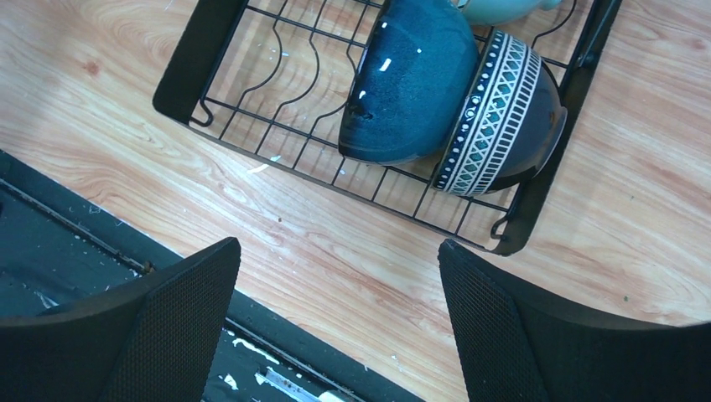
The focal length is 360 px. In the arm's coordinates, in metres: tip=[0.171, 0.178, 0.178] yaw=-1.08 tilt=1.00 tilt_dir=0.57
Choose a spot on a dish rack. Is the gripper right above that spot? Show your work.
Dish rack: pixel (178, 75)
Where the gripper would land: (368, 246)
Error right in the image ≈ -0.141 m
Error up in the image ≈ 0.130 m
Image right, in the arm's axes = (cos(yaw), sin(yaw)) = (cos(-1.08), sin(-1.08)) = (0.471, -0.882)
Image up, in the arm's axes = (-sin(yaw), cos(yaw)) = (0.882, 0.471)
Move = error right · image right + error up · image up = -0.141 · (0.471, -0.882) + 0.130 · (0.882, 0.471) = (0.048, 0.186) m
Target = tip + move = (0.171, 0.178) + (0.048, 0.186) = (0.219, 0.364) m
Distance to move = √(0.048² + 0.186²) = 0.192 m
Lined up (within 0.02 m)? 0.192 ≥ 0.02, so no
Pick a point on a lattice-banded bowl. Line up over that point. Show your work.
Lattice-banded bowl: pixel (503, 126)
Where the gripper would land: (368, 246)
Error right in the image ≈ 0.083 m
Error up in the image ≈ 0.067 m
Image right, in the arm's axes = (cos(yaw), sin(yaw)) = (cos(-1.08), sin(-1.08)) = (0.471, -0.882)
Image up, in the arm's axes = (-sin(yaw), cos(yaw)) = (0.882, 0.471)
Move = error right · image right + error up · image up = 0.083 · (0.471, -0.882) + 0.067 · (0.882, 0.471) = (0.098, -0.042) m
Target = tip + move = (0.171, 0.178) + (0.098, -0.042) = (0.269, 0.136) m
Distance to move = √(0.098² + (-0.042)²) = 0.107 m
Lined up already (within 0.02 m)? 0.107 ≥ 0.02, so no
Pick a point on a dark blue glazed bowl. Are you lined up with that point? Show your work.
Dark blue glazed bowl: pixel (411, 79)
Where the gripper would land: (368, 246)
Error right in the image ≈ 0.032 m
Error up in the image ≈ 0.088 m
Image right, in the arm's axes = (cos(yaw), sin(yaw)) = (cos(-1.08), sin(-1.08)) = (0.471, -0.882)
Image up, in the arm's axes = (-sin(yaw), cos(yaw)) = (0.882, 0.471)
Move = error right · image right + error up · image up = 0.032 · (0.471, -0.882) + 0.088 · (0.882, 0.471) = (0.093, 0.013) m
Target = tip + move = (0.171, 0.178) + (0.093, 0.013) = (0.264, 0.191) m
Distance to move = √(0.093² + 0.013²) = 0.094 m
Lined up (within 0.02 m)? 0.094 ≥ 0.02, so no
